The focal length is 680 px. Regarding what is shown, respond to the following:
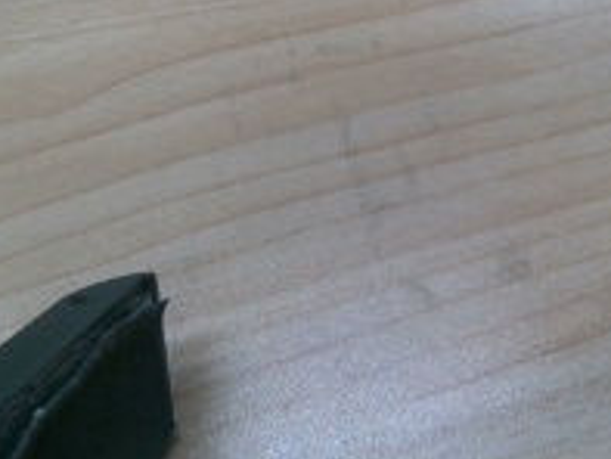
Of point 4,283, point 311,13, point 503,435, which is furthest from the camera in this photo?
point 311,13

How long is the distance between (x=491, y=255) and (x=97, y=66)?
85 millimetres

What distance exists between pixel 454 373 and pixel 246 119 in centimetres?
6.1

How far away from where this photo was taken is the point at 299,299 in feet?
0.367

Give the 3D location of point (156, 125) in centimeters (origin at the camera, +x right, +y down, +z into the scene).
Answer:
(-2.7, -1.9, 13.1)

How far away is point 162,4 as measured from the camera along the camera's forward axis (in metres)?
0.146

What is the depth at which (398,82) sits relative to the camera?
5.19 inches

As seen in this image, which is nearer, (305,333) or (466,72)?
(305,333)

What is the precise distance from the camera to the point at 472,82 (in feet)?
0.427

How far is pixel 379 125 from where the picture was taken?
12.7 cm

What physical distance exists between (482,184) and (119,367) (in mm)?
71

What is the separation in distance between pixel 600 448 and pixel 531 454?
10mm

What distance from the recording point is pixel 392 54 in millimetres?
135

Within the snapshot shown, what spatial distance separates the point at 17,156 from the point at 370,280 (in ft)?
0.225

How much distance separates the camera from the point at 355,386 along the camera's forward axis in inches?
4.08

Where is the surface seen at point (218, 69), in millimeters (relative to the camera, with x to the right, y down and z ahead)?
(-16, -31, 137)

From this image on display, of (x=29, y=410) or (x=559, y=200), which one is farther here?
(x=559, y=200)

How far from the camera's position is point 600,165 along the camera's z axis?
0.118 m

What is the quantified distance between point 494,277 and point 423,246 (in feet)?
0.043

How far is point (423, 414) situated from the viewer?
10.0cm

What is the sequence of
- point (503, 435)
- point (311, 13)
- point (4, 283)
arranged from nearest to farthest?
1. point (503, 435)
2. point (4, 283)
3. point (311, 13)

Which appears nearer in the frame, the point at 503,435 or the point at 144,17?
the point at 503,435

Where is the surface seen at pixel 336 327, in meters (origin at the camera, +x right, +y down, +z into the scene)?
(0.005, 0.016, 0.109)
